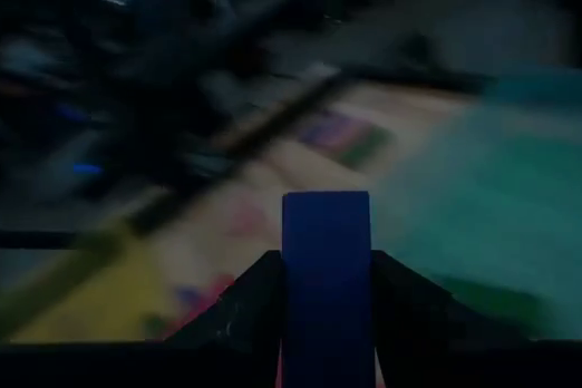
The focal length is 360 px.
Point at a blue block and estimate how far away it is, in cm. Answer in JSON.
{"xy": [328, 345], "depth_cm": 9.0}
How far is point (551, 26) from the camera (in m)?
2.033
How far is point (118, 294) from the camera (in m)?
0.464
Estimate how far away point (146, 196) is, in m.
0.660
